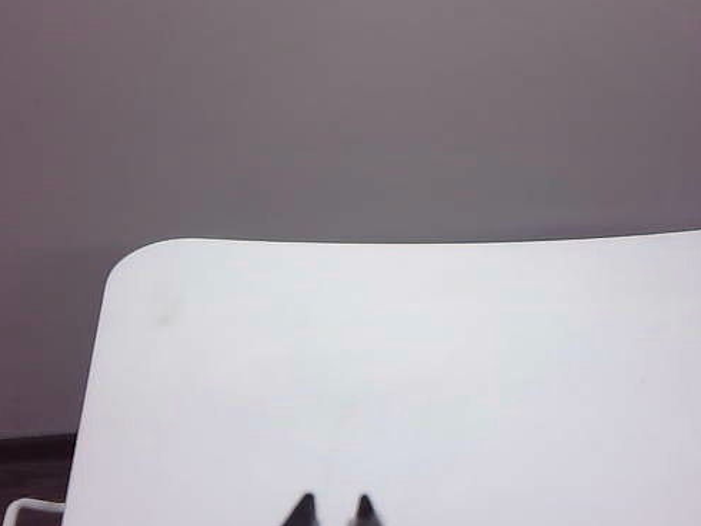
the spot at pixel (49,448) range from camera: 106.8 cm.
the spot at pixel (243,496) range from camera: 31.1 cm.
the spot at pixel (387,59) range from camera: 74.8 cm.
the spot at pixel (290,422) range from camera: 34.7 cm.
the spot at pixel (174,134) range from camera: 77.0 cm.
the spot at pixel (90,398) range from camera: 35.1 cm.
